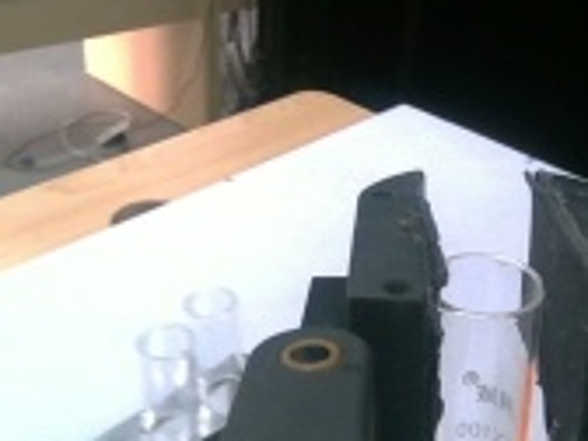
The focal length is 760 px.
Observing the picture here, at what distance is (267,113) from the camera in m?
0.661

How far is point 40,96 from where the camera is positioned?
2.242 m

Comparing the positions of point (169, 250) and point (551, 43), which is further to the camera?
point (551, 43)

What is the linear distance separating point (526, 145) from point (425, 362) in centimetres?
128.8

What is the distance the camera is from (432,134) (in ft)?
1.971

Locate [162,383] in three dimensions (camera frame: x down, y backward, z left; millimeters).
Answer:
(45, -217, 35)

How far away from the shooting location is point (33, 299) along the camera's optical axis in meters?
0.411

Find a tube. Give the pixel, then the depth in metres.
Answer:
(474, 386), 0.088 metres

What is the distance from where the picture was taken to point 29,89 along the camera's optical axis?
2.284 meters

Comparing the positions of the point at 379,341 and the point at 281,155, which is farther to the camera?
the point at 281,155

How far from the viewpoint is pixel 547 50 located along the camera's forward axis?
3.981 feet

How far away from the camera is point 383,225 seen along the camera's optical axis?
9.6cm

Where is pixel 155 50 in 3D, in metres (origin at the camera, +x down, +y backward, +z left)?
(-0.443, -2.060, 0.350)

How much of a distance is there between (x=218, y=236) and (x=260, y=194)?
55 millimetres

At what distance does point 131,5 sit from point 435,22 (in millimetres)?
762

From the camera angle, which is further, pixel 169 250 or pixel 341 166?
pixel 341 166

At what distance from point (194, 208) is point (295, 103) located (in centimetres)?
22.4

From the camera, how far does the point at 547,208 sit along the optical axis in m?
0.099
